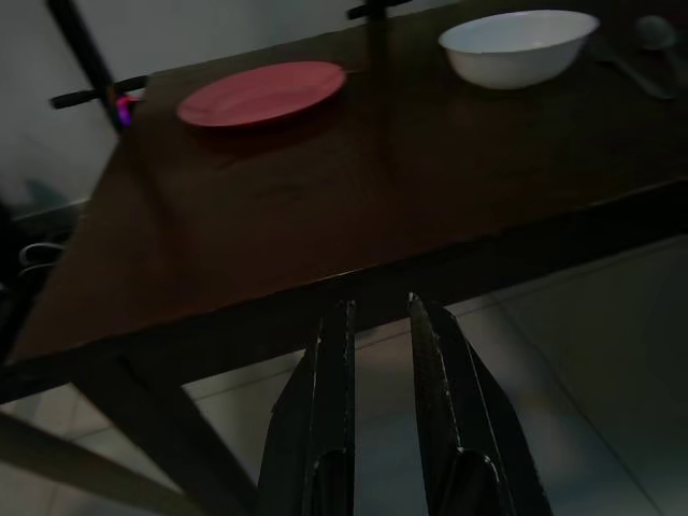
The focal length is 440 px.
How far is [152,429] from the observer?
0.322m

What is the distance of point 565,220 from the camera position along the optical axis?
0.279m

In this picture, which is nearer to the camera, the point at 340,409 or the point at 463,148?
the point at 340,409

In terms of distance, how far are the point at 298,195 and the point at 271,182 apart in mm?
37

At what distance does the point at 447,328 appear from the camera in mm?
88

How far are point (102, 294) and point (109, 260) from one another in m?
0.041

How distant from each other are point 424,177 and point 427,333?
0.270 meters

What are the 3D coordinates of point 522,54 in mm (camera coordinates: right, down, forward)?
(163, -185, 399)

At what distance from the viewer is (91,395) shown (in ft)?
0.943

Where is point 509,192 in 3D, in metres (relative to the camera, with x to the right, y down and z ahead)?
(0.114, -0.044, 0.306)

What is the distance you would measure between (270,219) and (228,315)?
0.302 ft

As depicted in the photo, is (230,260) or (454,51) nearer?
(230,260)

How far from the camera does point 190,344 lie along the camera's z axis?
0.929 feet

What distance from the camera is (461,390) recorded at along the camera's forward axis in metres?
0.074

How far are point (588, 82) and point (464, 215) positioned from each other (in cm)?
23.2

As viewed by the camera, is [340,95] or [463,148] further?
[340,95]

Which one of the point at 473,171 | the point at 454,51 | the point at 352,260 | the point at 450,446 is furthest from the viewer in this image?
the point at 454,51

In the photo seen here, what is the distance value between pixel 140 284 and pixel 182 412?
4.16 inches

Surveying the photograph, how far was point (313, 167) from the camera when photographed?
1.267 ft

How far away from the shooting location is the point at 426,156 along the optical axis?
1.207 feet

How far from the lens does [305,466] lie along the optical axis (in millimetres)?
63

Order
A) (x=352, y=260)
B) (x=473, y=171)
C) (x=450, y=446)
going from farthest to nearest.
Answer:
(x=473, y=171)
(x=352, y=260)
(x=450, y=446)

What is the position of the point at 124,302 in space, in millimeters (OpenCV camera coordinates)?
(-147, 31, 287)
